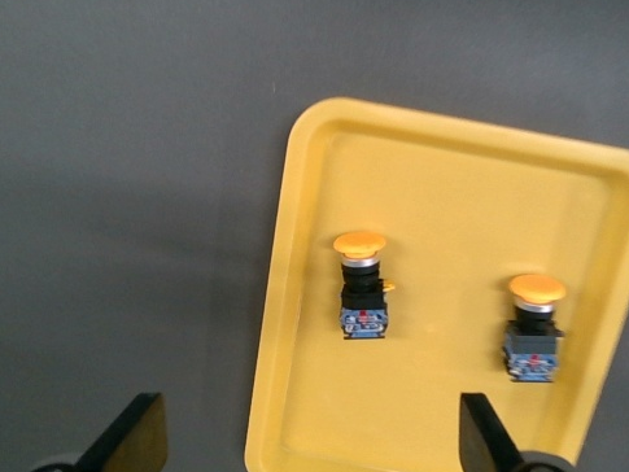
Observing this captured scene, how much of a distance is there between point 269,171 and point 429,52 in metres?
0.15

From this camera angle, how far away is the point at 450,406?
42.6 centimetres

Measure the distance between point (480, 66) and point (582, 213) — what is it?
0.14 metres

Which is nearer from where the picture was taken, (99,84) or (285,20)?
(285,20)

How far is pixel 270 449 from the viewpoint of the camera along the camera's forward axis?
0.44m

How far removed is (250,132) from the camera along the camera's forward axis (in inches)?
15.41

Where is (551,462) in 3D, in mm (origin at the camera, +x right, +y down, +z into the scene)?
(197, 188, 406)

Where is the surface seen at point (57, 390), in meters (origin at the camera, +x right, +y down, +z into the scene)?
(-0.237, 0.143, 0.471)

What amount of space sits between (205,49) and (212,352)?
0.819ft

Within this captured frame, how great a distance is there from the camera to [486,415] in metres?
0.13

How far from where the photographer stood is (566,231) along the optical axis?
1.244 ft

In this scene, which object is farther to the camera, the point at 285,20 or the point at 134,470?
the point at 285,20

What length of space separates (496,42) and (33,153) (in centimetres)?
37.3

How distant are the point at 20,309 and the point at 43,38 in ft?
0.76

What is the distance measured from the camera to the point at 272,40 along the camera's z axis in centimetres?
37.3

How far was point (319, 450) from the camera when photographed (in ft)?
1.48

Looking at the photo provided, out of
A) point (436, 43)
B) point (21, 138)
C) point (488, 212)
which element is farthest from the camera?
point (21, 138)

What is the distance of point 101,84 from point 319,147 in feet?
0.59

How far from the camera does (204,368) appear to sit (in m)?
0.45

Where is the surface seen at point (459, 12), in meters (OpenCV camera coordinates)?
(0.104, -0.160, 0.352)

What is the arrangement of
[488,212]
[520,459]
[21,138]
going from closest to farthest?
[520,459] < [488,212] < [21,138]

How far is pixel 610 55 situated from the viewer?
0.35m

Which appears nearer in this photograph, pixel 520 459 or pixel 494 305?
pixel 520 459
